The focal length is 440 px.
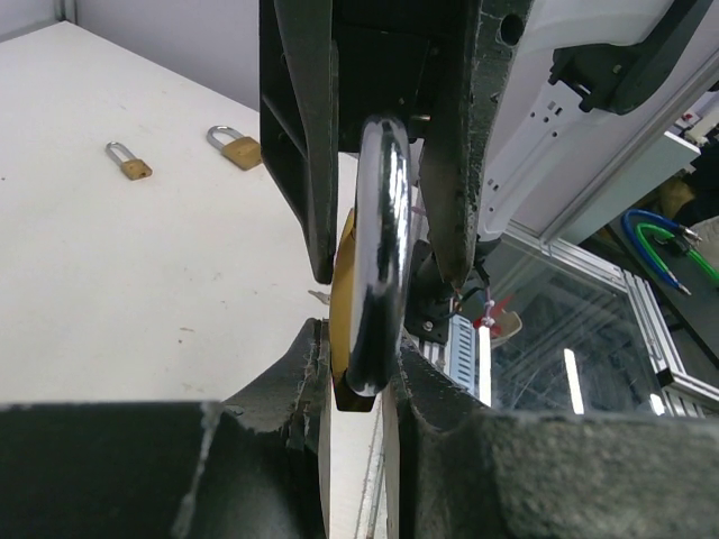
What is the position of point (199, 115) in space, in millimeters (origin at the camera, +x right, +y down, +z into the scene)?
(-272, -269, 741)

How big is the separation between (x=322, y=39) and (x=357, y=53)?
0.125 feet

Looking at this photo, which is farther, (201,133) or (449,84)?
(201,133)

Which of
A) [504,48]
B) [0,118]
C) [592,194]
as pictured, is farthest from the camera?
[592,194]

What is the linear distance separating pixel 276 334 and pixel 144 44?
0.655m

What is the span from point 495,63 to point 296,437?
12.5cm

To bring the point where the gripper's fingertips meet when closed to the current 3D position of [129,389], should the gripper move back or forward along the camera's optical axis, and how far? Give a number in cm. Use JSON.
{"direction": "forward", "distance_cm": 26.7}

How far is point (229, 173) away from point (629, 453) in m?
0.698

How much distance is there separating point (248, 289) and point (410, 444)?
1.662ft

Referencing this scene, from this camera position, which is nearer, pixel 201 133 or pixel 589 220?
pixel 201 133

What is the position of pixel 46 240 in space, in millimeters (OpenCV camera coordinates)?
(-346, -37, 481)

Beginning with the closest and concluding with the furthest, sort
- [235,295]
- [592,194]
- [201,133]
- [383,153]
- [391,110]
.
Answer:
[383,153] → [391,110] → [235,295] → [201,133] → [592,194]

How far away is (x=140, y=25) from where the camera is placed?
793 mm

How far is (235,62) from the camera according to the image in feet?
2.649

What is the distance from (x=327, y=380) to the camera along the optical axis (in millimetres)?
106

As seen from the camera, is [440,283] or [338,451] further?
[440,283]

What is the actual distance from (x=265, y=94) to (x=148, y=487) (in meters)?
0.153

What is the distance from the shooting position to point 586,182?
848mm

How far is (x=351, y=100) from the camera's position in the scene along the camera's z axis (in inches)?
6.77

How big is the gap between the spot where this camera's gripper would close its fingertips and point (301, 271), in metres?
0.460

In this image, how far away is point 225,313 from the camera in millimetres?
511

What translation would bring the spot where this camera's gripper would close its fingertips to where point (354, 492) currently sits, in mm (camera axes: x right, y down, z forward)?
(-6, 200, 287)

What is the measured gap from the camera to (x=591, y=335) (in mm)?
780

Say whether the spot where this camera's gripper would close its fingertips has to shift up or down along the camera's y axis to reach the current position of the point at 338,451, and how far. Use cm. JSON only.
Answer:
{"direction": "down", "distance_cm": 16.7}

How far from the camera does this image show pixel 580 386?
2.219 ft

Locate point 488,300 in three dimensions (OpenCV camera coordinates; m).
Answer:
(0.200, 0.041, 0.688)

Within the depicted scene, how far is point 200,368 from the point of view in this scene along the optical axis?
0.456 m
